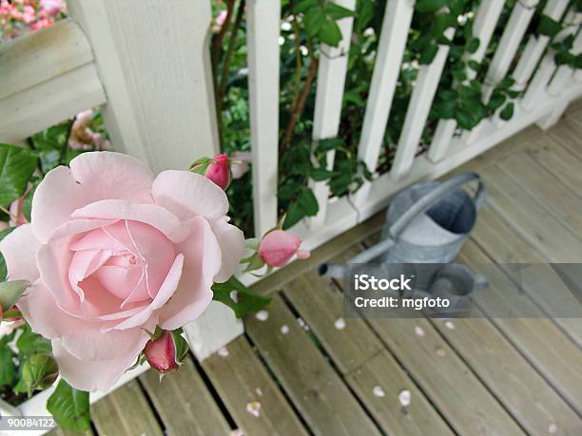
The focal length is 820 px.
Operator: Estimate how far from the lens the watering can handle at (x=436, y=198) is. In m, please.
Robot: It's roughly 1.75 m from the lens.
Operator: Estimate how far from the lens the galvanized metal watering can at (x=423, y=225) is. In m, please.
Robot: It's roughly 1.86 m from the lens.
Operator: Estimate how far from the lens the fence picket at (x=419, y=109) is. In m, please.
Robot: It's roughly 1.90 m from the lens.
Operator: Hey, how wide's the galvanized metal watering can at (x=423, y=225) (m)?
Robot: I'd estimate 0.19 m.
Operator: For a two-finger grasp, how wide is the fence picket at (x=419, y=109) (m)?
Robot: 0.05 m wide.
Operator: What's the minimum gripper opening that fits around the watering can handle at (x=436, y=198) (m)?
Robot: About 0.03 m.
